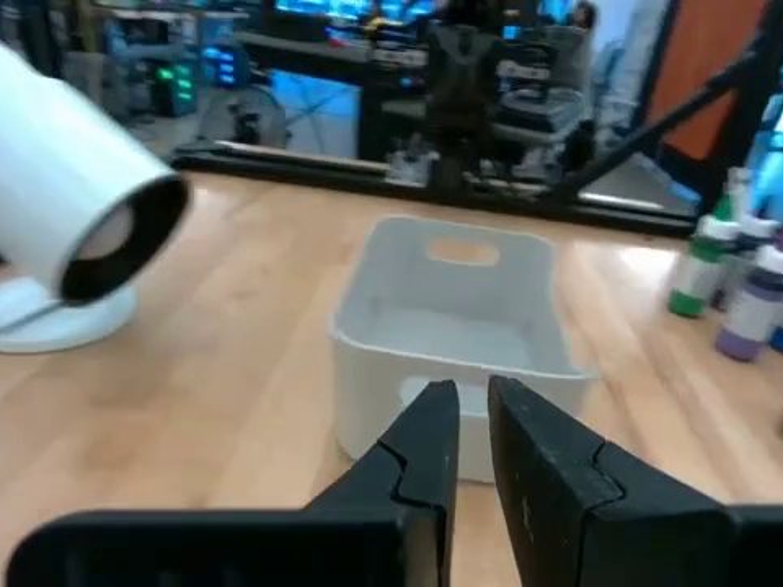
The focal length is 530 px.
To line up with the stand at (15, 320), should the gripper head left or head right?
Left.

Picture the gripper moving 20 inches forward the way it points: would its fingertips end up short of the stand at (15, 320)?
No.

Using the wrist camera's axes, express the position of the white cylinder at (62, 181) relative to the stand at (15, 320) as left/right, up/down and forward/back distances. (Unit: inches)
Right by 3 inches, up by 3 inches, back by 2 inches.

